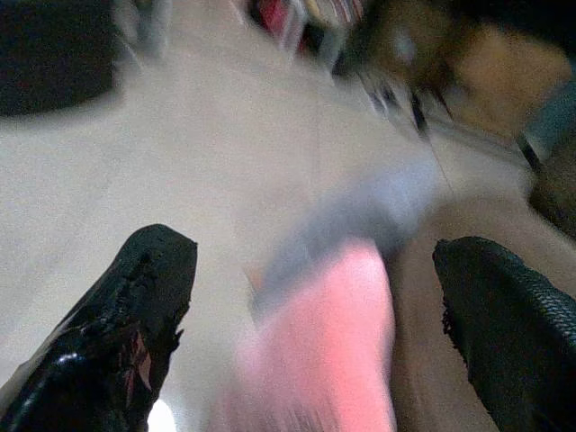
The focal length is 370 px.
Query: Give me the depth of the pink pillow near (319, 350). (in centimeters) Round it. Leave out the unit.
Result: 40
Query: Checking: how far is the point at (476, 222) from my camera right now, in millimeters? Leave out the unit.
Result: 555
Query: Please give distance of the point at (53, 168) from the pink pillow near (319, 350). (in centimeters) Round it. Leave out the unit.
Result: 85
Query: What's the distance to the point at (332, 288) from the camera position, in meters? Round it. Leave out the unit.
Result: 0.46
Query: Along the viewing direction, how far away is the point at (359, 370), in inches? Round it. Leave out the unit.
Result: 14
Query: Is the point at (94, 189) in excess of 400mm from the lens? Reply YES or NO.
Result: YES
